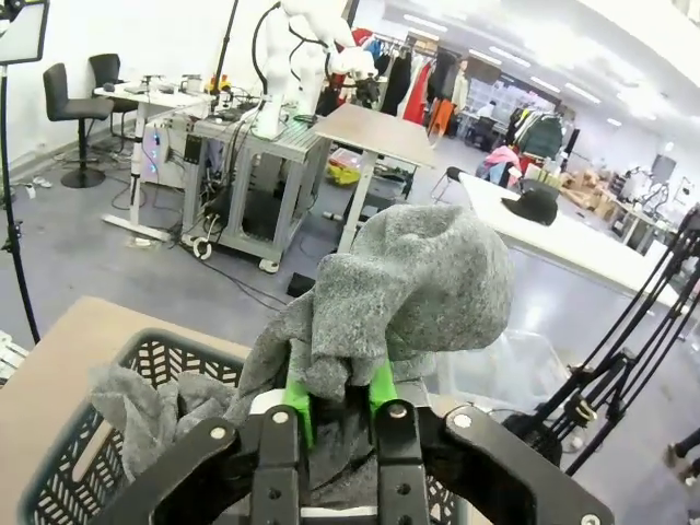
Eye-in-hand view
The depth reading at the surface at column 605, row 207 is 16.3 feet.
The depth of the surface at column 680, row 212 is 13.7 feet.
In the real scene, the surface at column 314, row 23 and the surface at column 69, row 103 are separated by 6.2 feet, point to point.
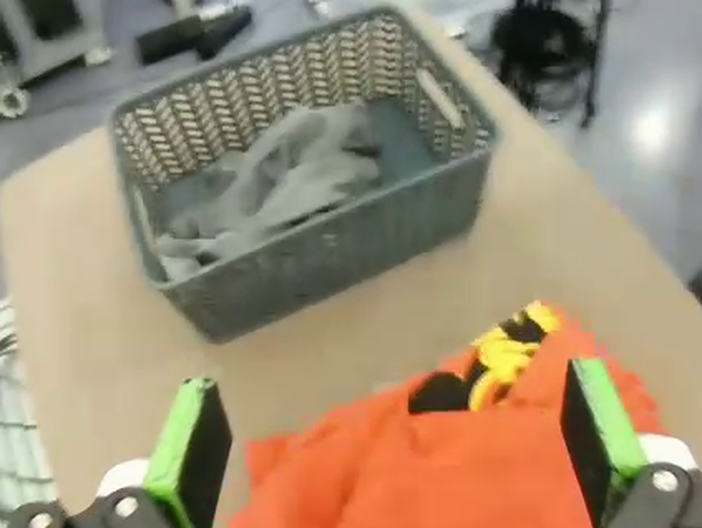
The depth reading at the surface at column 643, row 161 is 5.4 feet.
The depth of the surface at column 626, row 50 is 6.3 feet.
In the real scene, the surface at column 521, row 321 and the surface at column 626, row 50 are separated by 6.1 feet, point to point.
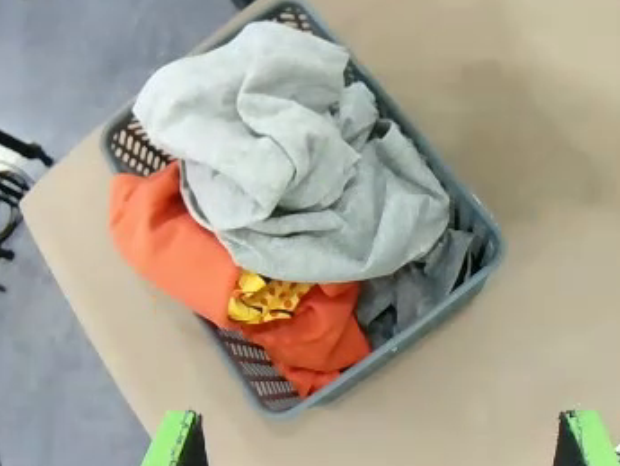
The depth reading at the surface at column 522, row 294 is 1.8 feet.
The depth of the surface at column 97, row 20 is 6.2 feet.
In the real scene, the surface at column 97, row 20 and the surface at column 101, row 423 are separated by 3.9 feet, point to point.
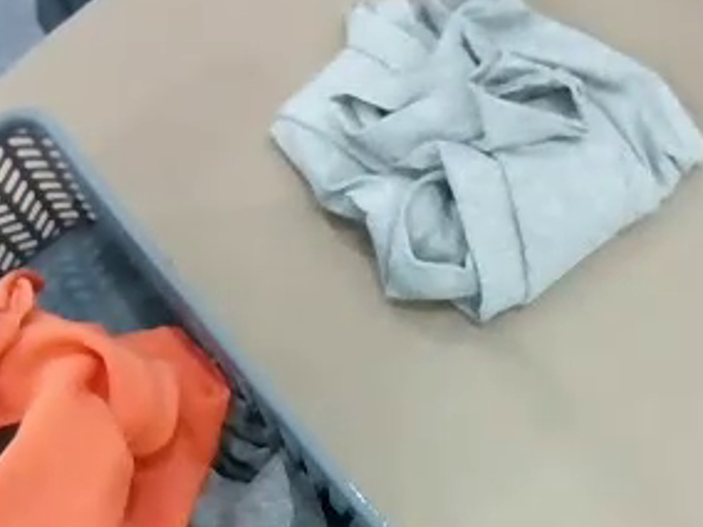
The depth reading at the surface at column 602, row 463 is 1.6 feet.
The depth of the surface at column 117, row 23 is 1.9 feet.
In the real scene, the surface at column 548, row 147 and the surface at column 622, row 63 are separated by 0.3 feet, point to point.
